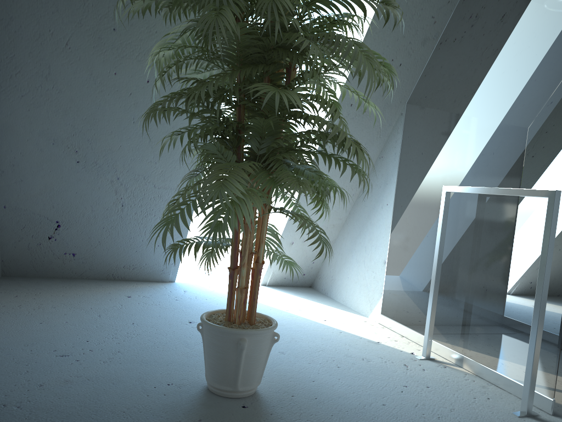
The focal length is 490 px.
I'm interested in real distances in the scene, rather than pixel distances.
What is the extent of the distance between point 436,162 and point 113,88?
1755mm

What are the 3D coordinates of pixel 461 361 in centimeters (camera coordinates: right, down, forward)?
(87, 72, 234)

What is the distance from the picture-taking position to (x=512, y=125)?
86.1 inches

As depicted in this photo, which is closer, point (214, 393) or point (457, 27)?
point (214, 393)

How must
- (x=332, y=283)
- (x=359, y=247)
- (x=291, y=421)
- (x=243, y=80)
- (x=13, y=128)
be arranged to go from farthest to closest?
(x=332, y=283), (x=359, y=247), (x=13, y=128), (x=243, y=80), (x=291, y=421)

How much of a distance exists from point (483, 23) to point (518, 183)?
85 cm

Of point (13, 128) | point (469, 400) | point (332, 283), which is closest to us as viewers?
point (469, 400)

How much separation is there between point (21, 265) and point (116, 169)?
3.21 feet

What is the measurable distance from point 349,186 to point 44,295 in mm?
2010

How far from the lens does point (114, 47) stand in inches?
93.2

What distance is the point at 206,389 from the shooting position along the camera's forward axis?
176 cm

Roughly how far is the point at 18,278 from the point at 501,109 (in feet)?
9.80

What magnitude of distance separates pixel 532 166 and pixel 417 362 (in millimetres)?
1042

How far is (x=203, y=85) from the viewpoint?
5.04 ft

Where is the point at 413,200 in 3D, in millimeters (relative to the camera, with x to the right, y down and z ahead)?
(766, -59, 2811)

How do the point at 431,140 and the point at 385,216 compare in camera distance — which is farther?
the point at 385,216

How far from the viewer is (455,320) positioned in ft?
7.91

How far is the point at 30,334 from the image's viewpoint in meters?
2.13

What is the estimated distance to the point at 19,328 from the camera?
2189 millimetres

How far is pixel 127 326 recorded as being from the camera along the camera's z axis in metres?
2.39

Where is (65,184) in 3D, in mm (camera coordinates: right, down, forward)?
(-1246, -151, 2815)

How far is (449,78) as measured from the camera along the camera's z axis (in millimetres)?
2613

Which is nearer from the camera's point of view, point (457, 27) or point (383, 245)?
point (457, 27)
